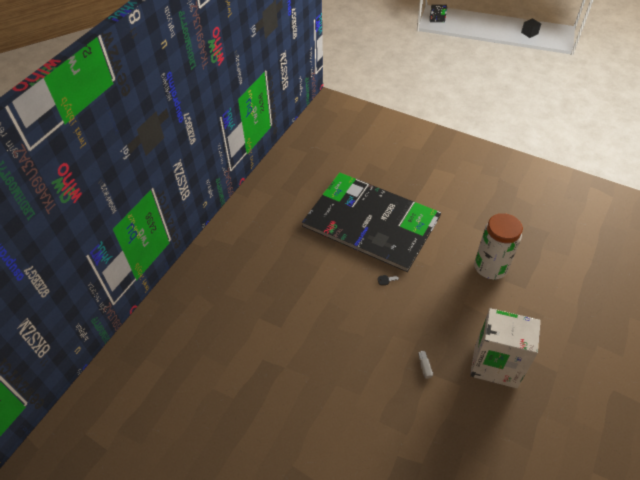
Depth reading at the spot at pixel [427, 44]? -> Around 9.3 ft
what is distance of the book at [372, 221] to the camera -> Around 4.0 ft
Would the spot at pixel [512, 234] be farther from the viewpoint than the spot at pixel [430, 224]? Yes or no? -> No
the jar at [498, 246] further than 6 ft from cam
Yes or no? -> No
